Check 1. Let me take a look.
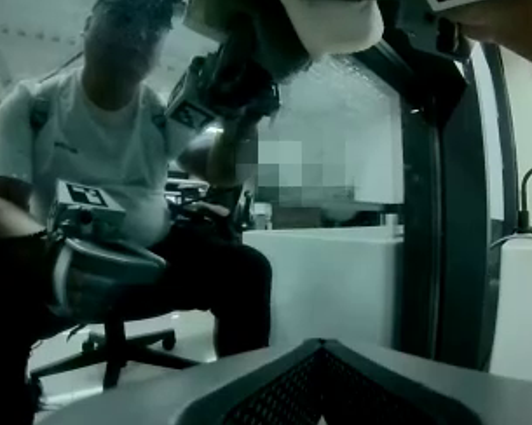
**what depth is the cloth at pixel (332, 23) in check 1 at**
20.0 centimeters

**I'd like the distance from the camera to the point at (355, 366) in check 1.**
8.2 centimeters

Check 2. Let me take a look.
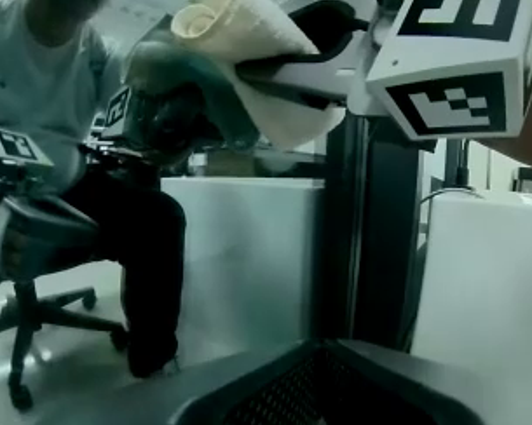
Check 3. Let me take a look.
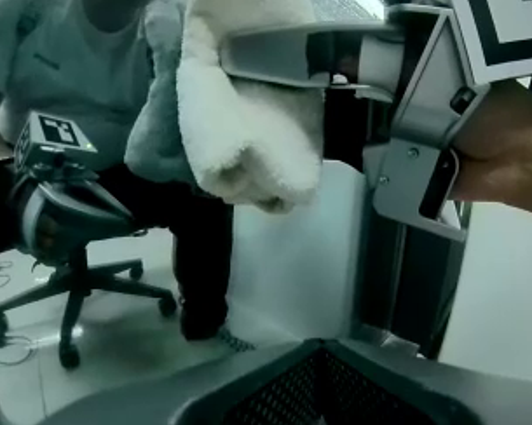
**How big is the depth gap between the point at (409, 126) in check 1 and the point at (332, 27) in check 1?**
26.6 centimeters

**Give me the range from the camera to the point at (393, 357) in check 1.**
8.4 centimeters

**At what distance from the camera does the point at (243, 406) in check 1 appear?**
6.5 centimeters

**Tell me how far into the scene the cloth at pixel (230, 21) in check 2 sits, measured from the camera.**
12.9 centimeters

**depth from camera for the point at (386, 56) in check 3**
10.0 centimeters

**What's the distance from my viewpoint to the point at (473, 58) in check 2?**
6.9 centimeters

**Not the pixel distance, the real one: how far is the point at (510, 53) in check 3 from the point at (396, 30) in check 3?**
4.9 centimeters

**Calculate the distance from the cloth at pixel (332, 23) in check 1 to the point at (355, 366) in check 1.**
25.5 centimeters

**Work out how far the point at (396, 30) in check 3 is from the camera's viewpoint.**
9.1 centimeters

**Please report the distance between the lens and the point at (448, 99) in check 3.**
9.2 centimeters

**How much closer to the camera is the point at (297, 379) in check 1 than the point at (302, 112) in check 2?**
11.1 centimeters

